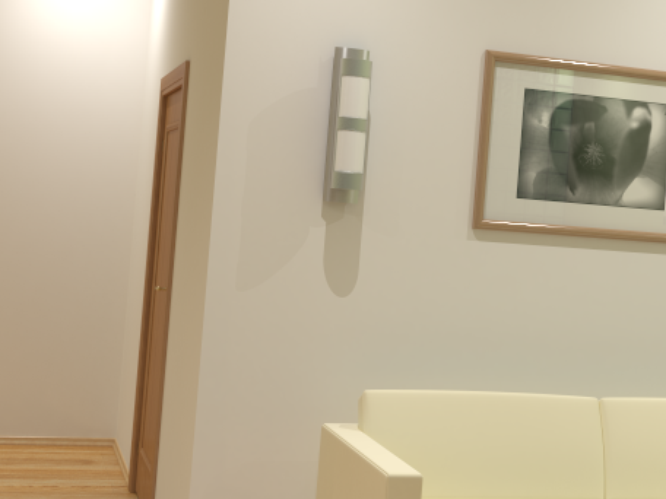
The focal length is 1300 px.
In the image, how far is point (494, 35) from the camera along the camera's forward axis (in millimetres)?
4997

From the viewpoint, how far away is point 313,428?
193 inches

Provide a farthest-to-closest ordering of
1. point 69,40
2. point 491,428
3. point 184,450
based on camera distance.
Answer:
point 69,40 → point 184,450 → point 491,428

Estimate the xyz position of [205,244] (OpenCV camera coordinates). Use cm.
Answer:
(-47, -2, 489)

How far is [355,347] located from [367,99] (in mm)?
939

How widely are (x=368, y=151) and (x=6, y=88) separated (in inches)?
137

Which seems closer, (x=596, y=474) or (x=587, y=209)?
(x=596, y=474)

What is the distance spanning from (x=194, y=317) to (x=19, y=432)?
318 cm

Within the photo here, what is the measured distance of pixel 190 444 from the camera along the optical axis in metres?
4.88

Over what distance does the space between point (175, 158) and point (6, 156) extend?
2057 mm

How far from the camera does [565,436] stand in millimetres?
4737

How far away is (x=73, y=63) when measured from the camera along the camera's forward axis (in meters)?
7.76

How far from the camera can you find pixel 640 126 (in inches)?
203

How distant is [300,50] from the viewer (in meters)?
4.82

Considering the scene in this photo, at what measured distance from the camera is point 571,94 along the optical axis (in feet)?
16.7

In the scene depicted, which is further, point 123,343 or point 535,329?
point 123,343

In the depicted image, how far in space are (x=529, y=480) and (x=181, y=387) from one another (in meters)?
1.45

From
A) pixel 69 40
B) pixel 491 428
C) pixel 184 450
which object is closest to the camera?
pixel 491 428

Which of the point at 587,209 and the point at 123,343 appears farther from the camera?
the point at 123,343

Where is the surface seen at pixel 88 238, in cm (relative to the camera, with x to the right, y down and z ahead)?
(-144, -7, 783)

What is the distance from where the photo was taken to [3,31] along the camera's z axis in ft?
25.1

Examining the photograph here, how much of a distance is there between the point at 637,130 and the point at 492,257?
31.6 inches

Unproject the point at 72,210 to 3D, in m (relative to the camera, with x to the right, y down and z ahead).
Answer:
(-1.53, -0.23, 7.80)
